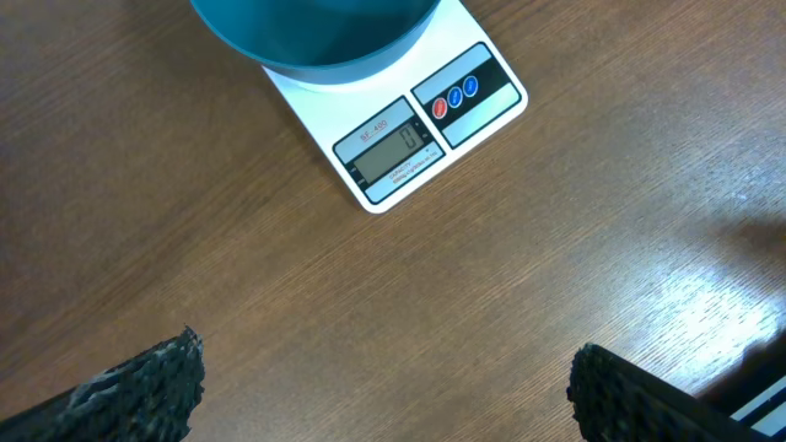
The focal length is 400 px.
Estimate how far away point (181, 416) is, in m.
0.086
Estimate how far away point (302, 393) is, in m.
0.304
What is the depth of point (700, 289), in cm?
30.2
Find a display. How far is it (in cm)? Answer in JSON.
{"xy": [402, 141], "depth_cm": 30.1}
